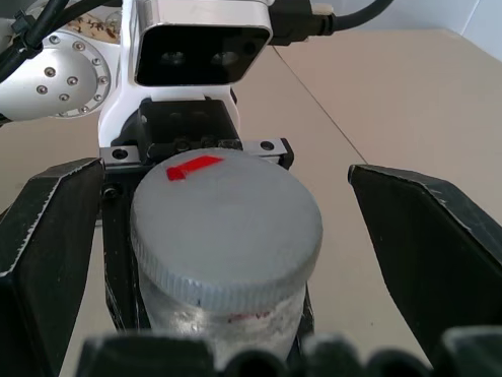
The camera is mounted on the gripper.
(1) From where this photo was taken, how far away is the lid?
A) 17.0cm
B) 9.1cm
C) 60.0cm
D) 31.9cm
Solution: B)
(2) How wide should I open the fingers to get around the lid?
A) 2.4cm
B) 8.3cm
C) 4.4cm
Solution: C)
